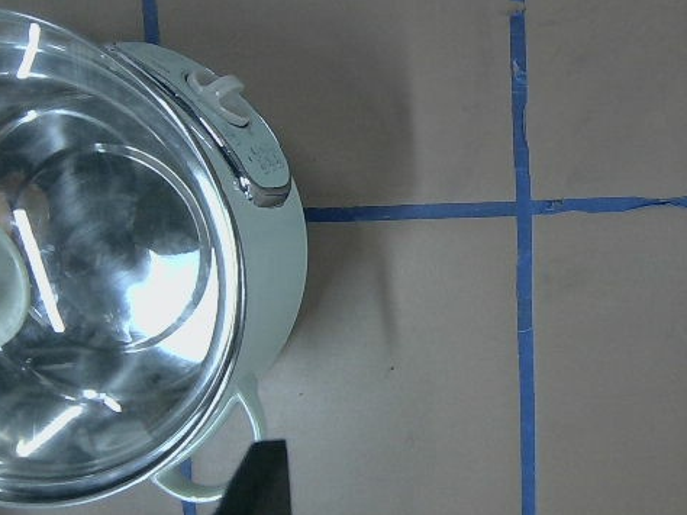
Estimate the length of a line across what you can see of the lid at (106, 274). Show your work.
True span ≈ 21.9 cm
Endpoints: (106, 54), (106, 491)
Span in pixels = 491 - 54 = 437 px
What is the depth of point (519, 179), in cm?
44.2
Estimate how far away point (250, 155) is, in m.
0.352
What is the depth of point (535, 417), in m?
0.461
